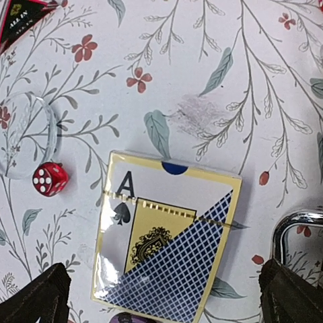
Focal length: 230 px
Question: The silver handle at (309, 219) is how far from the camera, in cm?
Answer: 9.8 cm or so.

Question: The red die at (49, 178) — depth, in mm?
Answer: Approximately 121 mm.

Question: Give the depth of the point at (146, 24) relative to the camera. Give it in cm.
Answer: Approximately 12.6 cm.

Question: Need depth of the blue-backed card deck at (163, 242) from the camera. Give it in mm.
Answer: Its depth is about 107 mm.

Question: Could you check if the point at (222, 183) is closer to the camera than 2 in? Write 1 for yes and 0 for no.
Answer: 0

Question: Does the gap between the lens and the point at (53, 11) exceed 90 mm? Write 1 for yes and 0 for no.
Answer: 1

